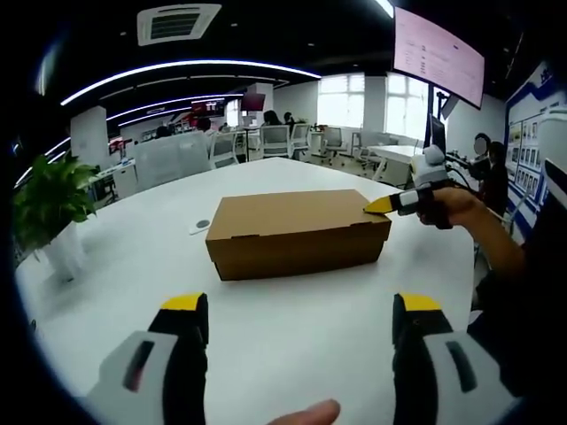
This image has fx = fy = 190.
Input: Say how far the white counter at (292, 328) is from the spot at pixel (372, 300).
Output: Around 13.1 cm.
Input: Say how far the spot at pixel (365, 241) is from the shoe box at (299, 232).
Output: Around 11.9 cm.
Input: Say how far the spot at pixel (407, 195) is from the spot at pixel (281, 166).
Output: Around 75.9 cm.
Input: Say how far the spot at pixel (389, 83) is from the spot at pixel (253, 59).
Output: Around 358.5 cm.
Input: How much further from the lens than the white counter at (292, 328) is the shoe box at (299, 232)?
Output: Around 5.0 cm.
Input: From the camera, how far is the spot at pixel (389, 83)?
Output: Around 368.7 cm.
